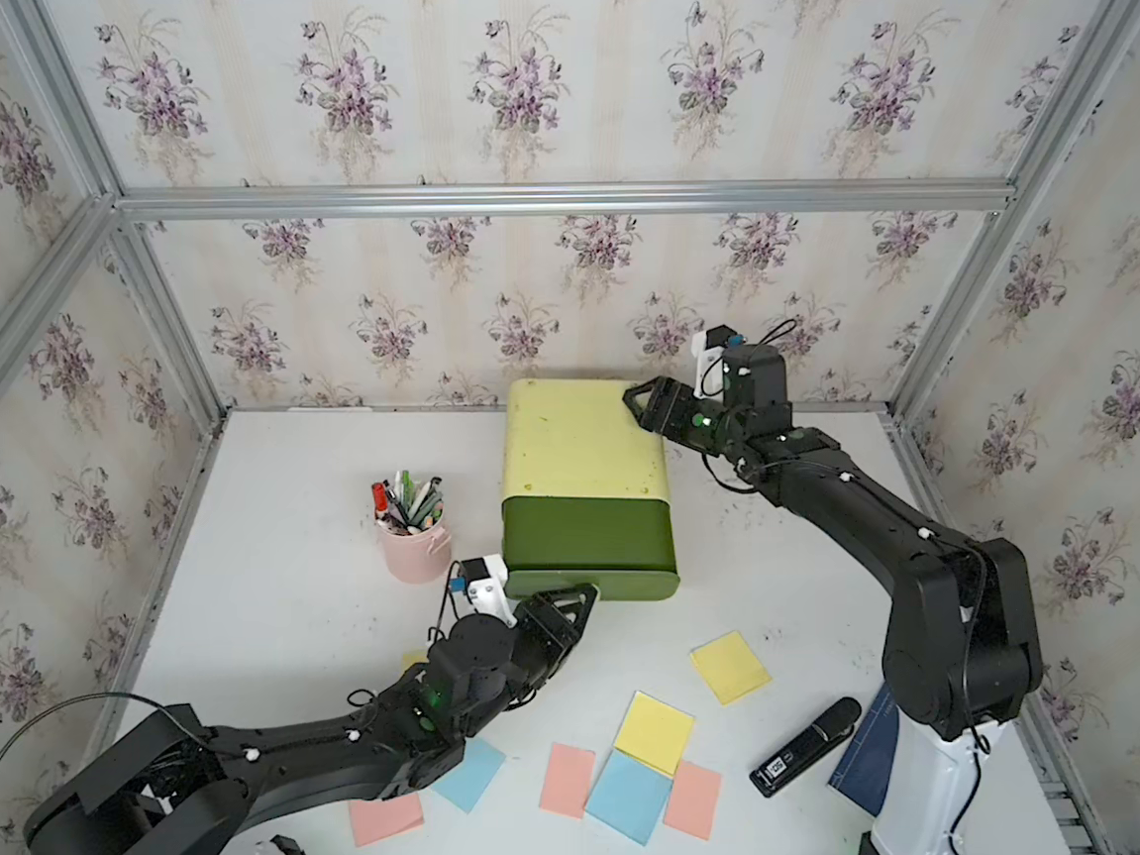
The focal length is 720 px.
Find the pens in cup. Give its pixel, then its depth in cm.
(401, 503), 98.1 cm
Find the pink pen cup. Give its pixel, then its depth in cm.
(421, 556), 96.2 cm
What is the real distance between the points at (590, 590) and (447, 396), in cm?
58.0
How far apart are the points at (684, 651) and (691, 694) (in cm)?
5.7
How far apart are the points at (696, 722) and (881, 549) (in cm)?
40.3
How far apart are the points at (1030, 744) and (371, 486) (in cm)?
88.2
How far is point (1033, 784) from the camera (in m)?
0.851
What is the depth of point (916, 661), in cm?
52.7
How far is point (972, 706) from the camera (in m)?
0.530
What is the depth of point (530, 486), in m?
0.841
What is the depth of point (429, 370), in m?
1.216
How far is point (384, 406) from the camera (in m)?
1.254
